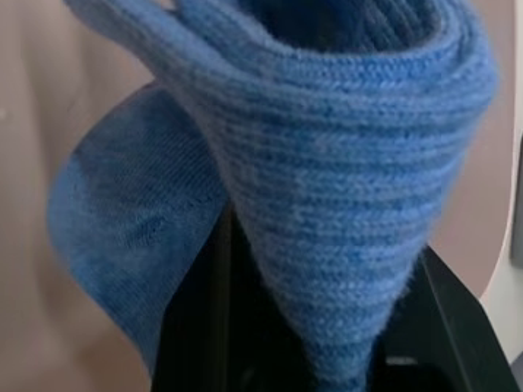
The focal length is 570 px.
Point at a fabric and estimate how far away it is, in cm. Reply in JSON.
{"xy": [333, 76], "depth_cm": 5.2}
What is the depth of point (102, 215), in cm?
11.3
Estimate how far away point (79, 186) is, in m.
0.12
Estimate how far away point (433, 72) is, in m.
0.06
